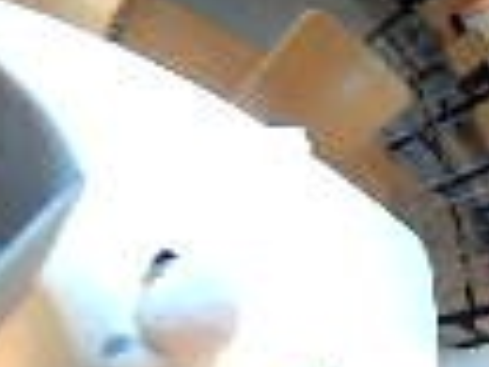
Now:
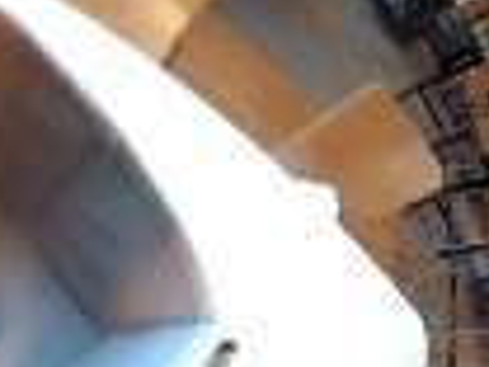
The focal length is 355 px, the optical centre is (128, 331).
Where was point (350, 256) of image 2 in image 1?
[319, 176]
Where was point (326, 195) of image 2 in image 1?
[299, 133]
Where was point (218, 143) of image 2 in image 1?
[145, 81]
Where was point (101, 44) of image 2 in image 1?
[8, 17]
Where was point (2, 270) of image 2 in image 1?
out of view
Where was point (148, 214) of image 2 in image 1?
[8, 104]
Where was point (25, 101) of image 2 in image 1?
out of view
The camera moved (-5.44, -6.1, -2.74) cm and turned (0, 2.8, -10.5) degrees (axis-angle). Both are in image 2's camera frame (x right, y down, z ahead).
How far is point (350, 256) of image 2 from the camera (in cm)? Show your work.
Match in image 1: (319, 176)
Lens distortion: too large to triangulate
Depth by eye ≈ 51.5 cm
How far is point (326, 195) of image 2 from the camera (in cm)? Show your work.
Match in image 1: (299, 133)
Lens distortion: too large to triangulate
Depth by eye ≈ 85.2 cm
